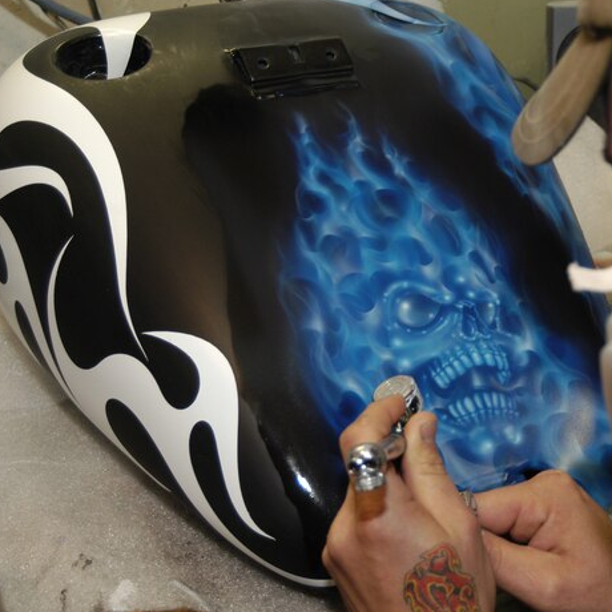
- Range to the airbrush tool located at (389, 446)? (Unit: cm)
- approximately 79 cm
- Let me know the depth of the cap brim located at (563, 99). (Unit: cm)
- approximately 72 cm
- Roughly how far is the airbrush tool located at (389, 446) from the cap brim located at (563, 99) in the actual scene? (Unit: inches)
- approximately 8 in
